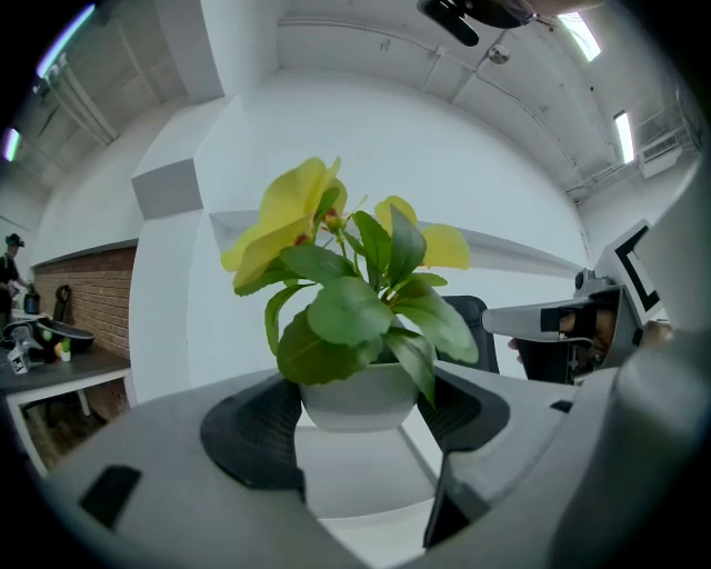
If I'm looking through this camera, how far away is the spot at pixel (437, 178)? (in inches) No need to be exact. ~30 in.
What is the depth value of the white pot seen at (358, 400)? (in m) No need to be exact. ~0.06 m.
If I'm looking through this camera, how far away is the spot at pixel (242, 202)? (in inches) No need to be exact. ~22 in.
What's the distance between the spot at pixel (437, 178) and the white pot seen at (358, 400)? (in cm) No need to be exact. ~102 cm.
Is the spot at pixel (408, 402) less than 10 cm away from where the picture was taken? Yes.
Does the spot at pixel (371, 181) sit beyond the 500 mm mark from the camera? Yes.
